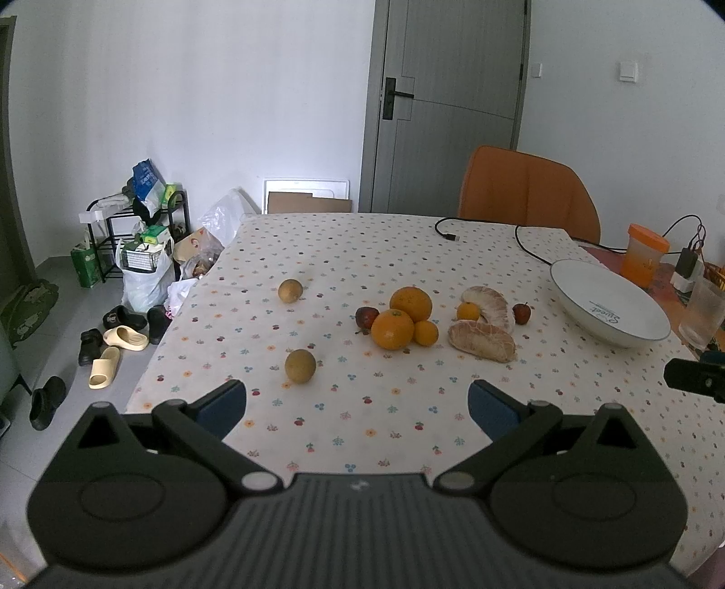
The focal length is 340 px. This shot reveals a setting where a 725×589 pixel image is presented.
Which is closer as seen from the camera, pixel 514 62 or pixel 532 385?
pixel 532 385

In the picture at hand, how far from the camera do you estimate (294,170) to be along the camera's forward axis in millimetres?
1708

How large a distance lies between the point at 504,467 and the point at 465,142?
1.935 meters

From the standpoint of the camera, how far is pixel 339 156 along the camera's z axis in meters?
1.693

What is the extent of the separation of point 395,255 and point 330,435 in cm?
31.7

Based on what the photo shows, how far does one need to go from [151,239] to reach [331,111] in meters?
1.132

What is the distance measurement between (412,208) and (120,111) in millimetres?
1868

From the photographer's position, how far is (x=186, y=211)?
1.742 meters

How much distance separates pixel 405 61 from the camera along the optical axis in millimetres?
1414

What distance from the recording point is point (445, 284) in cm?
43.4

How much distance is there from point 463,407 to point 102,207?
2.033 meters

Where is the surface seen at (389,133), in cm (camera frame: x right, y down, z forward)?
(14.7, -90.0, 162.8)

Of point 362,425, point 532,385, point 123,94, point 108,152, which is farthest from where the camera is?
point 108,152

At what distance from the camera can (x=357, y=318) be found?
1.098ft

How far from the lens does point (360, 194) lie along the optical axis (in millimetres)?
1799

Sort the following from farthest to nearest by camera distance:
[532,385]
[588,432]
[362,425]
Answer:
[532,385] > [362,425] > [588,432]

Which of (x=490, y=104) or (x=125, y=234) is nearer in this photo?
(x=490, y=104)

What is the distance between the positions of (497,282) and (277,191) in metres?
1.541

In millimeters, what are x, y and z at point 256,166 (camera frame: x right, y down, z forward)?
(-570, -747, 1673)

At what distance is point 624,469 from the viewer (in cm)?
5.1

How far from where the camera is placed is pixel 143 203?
148.1cm

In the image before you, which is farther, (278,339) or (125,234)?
(125,234)

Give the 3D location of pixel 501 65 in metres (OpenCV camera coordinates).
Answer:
(0.783, -1.330, 1.421)
